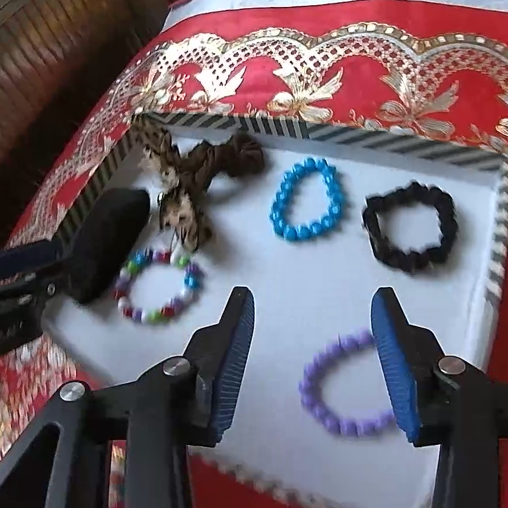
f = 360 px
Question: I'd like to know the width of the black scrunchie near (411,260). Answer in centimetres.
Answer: 5.7 cm.

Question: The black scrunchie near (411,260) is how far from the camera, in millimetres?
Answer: 208 mm.

